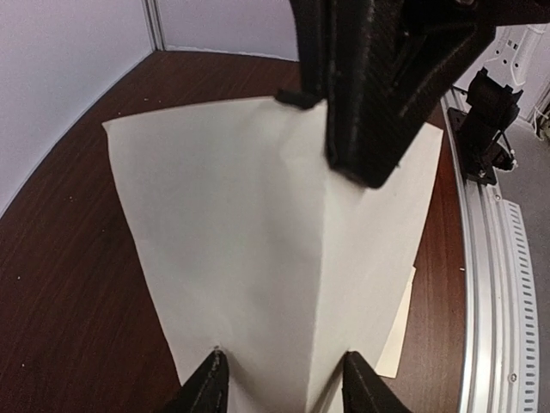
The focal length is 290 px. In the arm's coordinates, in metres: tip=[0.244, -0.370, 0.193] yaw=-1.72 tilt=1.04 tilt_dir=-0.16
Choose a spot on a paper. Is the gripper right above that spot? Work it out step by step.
Paper: pixel (278, 262)
Going straight down, the gripper lands at: (285, 365)
Gap right in the image ≈ -0.003 m
Gap up in the image ≈ 0.018 m
Image right, in the arm's axes = (cos(yaw), sin(yaw)) = (cos(-1.72), sin(-1.72)) = (-0.149, -0.989)
Image up, in the arm's axes = (-sin(yaw), cos(yaw)) = (0.989, -0.149)
Move = gap right × image right + gap up × image up = -0.003 × (-0.149, -0.989) + 0.018 × (0.989, -0.149) = (0.018, 0.000) m
Goal = tip + move = (0.244, -0.370) + (0.018, 0.000) = (0.262, -0.370) m
Distance to move = √(0.018² + 0.000²) = 0.018 m
Lined up (within 0.02 m)? 0.018 < 0.02, so yes
